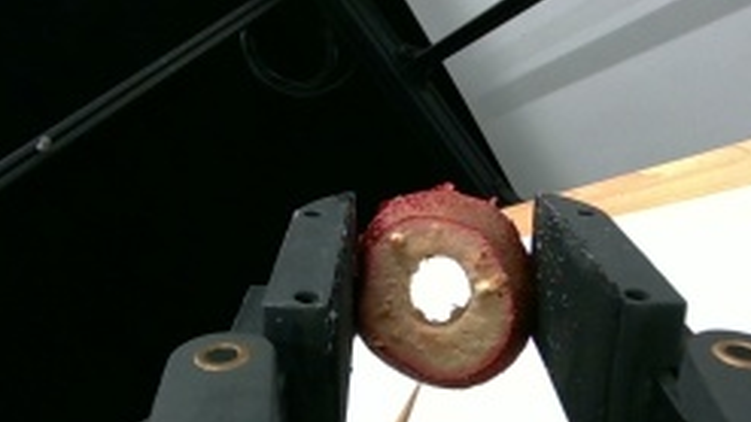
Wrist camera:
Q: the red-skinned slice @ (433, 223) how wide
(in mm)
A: About 26 millimeters, judging by the image.
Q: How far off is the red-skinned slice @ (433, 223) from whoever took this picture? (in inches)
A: Estimated at 3.9 inches.
